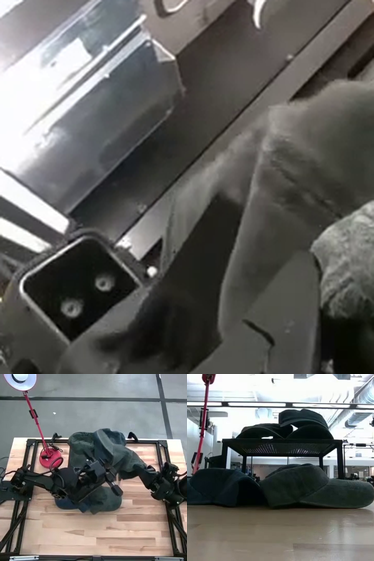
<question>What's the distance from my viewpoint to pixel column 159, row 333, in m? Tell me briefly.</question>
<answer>0.17m.</answer>
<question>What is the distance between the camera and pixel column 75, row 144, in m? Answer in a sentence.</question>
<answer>Pixel column 75, row 144 sits about 3.37m away.</answer>
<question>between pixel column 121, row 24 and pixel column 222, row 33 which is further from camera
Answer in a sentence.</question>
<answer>The farther one is pixel column 222, row 33.</answer>
